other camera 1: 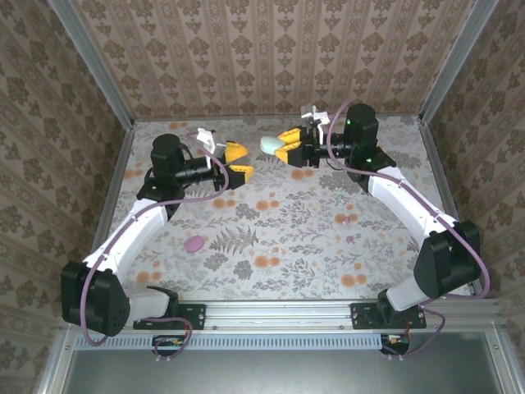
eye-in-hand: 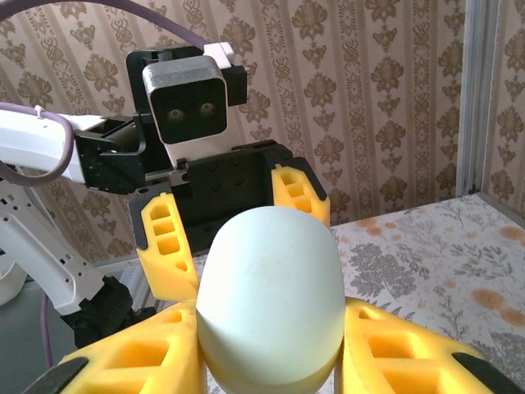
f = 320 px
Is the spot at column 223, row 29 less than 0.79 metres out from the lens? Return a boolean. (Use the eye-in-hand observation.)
true
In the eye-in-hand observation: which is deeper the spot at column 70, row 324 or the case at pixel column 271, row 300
the spot at column 70, row 324
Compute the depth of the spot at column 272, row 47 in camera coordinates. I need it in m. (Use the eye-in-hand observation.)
about 0.632 metres
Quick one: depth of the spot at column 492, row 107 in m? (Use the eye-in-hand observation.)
about 0.662 metres
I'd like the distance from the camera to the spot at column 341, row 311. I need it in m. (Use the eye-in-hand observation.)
about 0.082 metres
